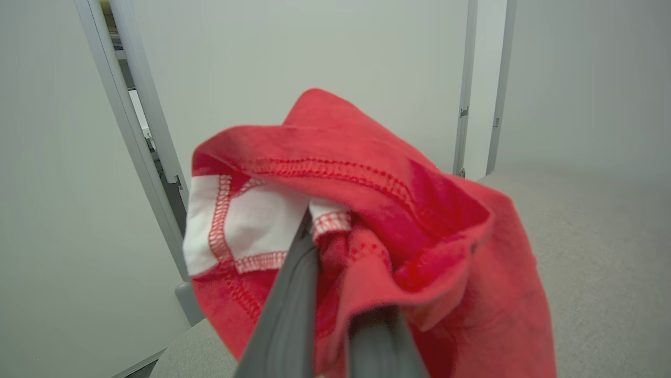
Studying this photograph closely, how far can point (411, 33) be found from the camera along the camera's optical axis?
0.783 metres

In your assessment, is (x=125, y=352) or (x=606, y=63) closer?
(x=125, y=352)

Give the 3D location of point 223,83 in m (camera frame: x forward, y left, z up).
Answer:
(0.538, 0.231, 0.220)

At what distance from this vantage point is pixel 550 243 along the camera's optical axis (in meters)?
0.435

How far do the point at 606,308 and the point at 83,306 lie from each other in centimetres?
89.2

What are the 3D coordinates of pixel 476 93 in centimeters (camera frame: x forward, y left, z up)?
(101.5, -58.0, 37.8)

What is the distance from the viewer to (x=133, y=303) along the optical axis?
1.828 ft

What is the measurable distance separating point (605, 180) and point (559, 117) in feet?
0.893

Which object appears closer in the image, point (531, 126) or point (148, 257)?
point (148, 257)

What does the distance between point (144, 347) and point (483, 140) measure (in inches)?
52.10

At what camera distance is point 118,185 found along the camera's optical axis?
1.590ft

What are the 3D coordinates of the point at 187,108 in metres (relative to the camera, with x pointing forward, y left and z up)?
(0.515, 0.294, 0.160)

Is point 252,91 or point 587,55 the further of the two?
point 587,55

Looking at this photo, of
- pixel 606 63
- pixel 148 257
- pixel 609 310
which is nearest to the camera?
pixel 609 310

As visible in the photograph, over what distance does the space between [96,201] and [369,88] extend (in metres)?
0.702

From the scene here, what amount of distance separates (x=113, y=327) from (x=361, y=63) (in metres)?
0.887

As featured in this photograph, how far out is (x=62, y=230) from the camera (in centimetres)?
45.0

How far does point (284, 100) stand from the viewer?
0.623 m

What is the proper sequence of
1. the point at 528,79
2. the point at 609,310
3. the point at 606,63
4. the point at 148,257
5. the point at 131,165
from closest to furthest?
1. the point at 609,310
2. the point at 131,165
3. the point at 148,257
4. the point at 606,63
5. the point at 528,79

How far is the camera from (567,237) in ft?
1.469

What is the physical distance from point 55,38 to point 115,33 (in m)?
0.085

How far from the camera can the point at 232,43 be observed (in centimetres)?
52.2

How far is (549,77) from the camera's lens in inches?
31.26
